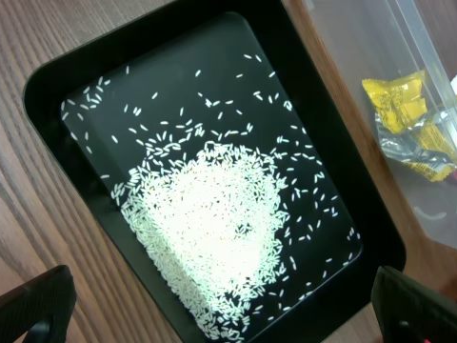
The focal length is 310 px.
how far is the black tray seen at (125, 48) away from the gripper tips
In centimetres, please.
The fingertips are 18.5cm from the black tray seen at (125, 48).

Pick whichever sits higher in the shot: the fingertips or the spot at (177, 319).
The fingertips are higher in the shot.

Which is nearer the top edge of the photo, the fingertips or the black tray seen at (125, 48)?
The black tray seen at (125, 48) is closer to the top edge than the fingertips.

